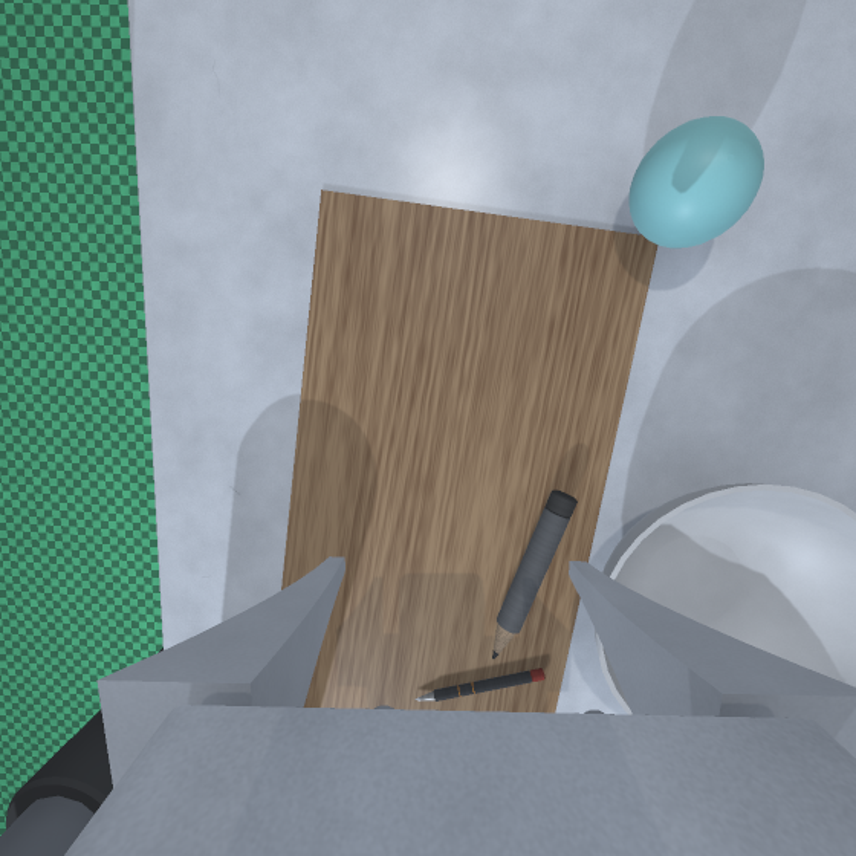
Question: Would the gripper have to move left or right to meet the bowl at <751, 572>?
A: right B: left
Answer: A

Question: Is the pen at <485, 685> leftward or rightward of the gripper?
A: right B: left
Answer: A

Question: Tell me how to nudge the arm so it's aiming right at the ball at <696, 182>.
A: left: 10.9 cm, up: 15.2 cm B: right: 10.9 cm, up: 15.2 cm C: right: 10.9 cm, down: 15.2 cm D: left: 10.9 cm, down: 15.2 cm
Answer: B

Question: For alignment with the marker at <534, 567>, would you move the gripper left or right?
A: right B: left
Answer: A

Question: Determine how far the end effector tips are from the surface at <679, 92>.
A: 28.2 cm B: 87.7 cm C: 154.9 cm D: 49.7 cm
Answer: A

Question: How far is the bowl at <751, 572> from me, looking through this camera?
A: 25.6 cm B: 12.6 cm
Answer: A

